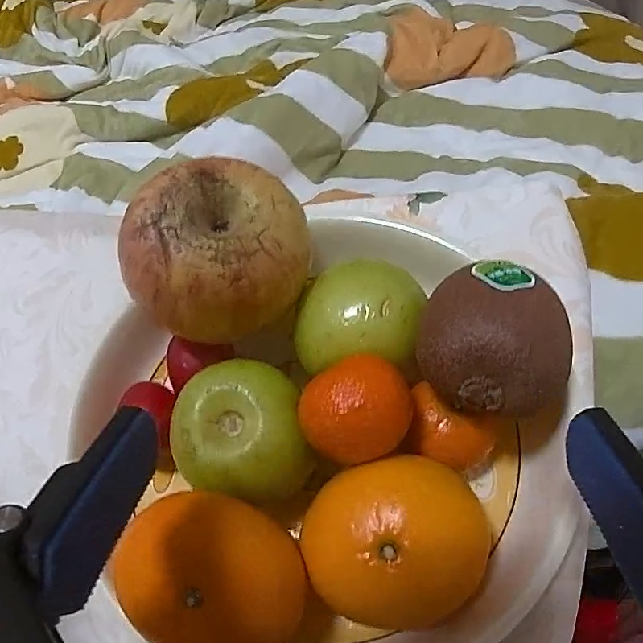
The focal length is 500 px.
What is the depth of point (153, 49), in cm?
75.2
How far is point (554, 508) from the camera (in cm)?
14.6
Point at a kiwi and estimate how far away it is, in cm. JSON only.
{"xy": [495, 342], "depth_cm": 14.0}
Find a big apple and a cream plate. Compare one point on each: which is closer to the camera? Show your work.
Big apple: pixel (215, 249), depth ≈ 15.5 cm
Cream plate: pixel (535, 571), depth ≈ 12.9 cm
Compare the depths: 12.9 < 15.5
Answer: cream plate
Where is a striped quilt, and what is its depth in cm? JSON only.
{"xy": [326, 105], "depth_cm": 59.5}
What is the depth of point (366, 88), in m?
0.641
